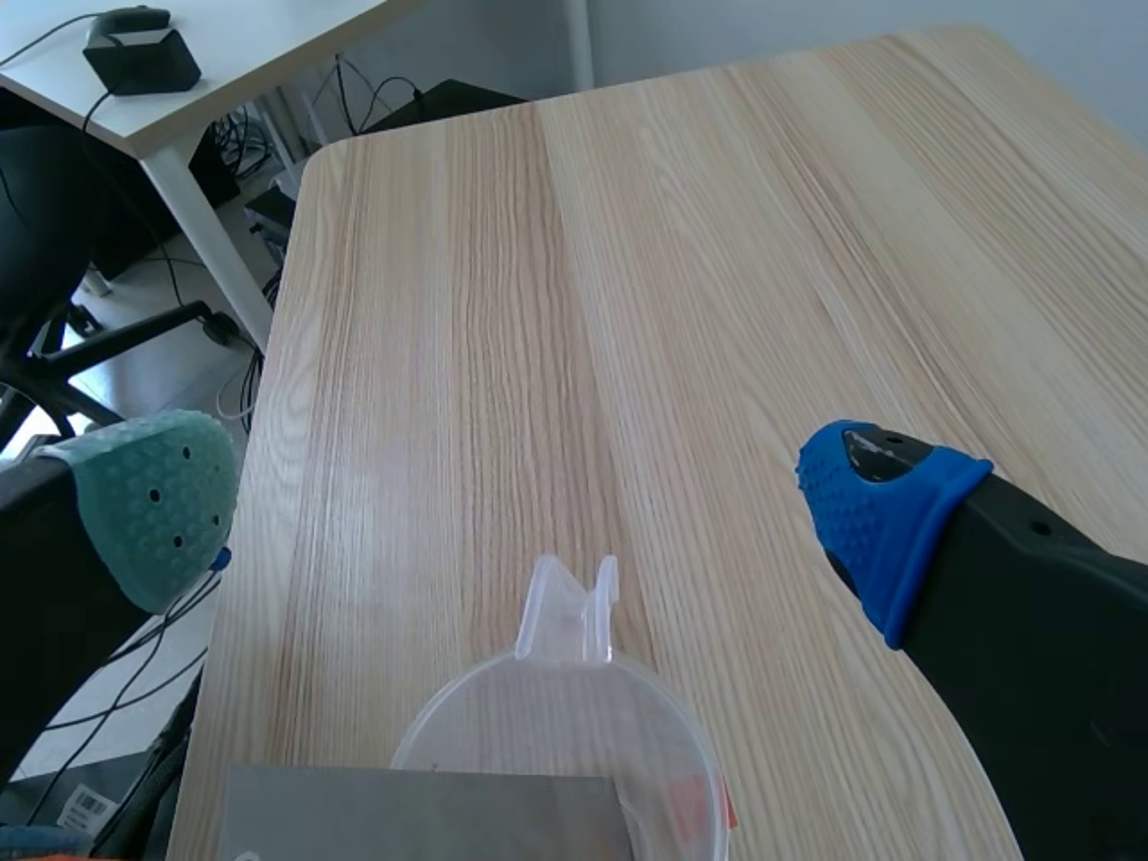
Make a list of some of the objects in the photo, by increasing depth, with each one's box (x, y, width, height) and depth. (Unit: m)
1. clear plastic lid: [393, 556, 335, 305]; 0.288 m
2. black plastic device: [83, 5, 118, 90]; 0.648 m
3. white desk: [0, 0, 590, 350]; 0.747 m
4. black plastic device: [366, 79, 158, 54]; 1.034 m
5. black office chair: [0, 126, 212, 322]; 1.134 m

